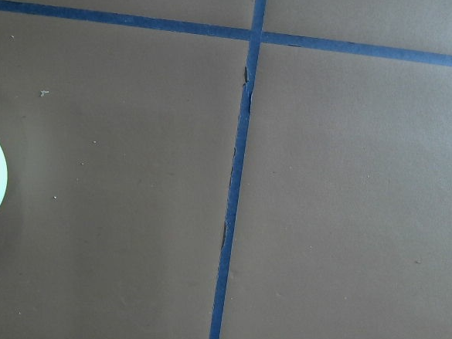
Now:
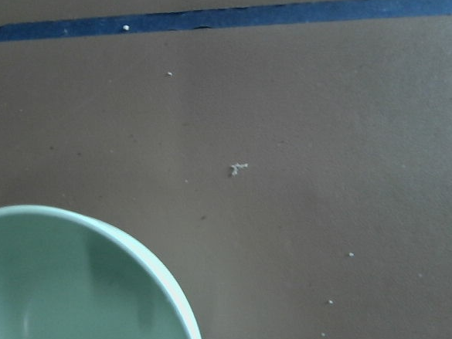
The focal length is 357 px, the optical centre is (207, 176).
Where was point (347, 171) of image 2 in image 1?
[98, 101]
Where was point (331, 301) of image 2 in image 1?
[83, 163]
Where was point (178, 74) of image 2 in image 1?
[16, 37]
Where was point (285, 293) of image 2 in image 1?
[62, 158]
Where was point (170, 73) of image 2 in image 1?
[12, 36]
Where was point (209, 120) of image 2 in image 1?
[31, 65]
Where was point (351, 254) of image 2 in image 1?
[94, 141]
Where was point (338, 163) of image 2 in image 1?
[94, 96]
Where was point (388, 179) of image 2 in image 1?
[116, 107]
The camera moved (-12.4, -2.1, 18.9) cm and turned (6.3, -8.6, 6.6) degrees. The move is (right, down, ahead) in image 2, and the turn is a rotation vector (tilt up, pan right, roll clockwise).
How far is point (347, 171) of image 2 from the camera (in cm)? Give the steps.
Match in image 1: (98, 101)
Lens distortion: small
Without the rotation = (98, 101) rotated by (-6.3, 8.6, -6.6) degrees = (150, 152)
Shift in x = 150 - 347 = -197 px
Pixels from centre = 150 - 207 = -57 px
Depth = (focal length * move right - pixels from centre * move ahead) / shift = (357 * (-12.4) - (-57) * 18.9) / (-197) = (-4426.8 - (-1077.3)) / (-197) = -3349.5 / (-197) = 17.0 cm
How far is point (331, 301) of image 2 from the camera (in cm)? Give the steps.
Match in image 1: (83, 163)
Lens distortion: small
Without the rotation = (83, 163) rotated by (-6.3, 8.6, -6.6) degrees = (142, 213)
Shift in x = 142 - 331 = -189 px
Pixels from centre = 142 - 207 = -65 px
Depth = (focal length * move right - pixels from centre * move ahead) / shift = (357 * (-12.4) - (-65) * 18.9) / (-189) = (-4426.8 - (-1228.5)) / (-189) = -3198.3 / (-189) = 16.9 cm
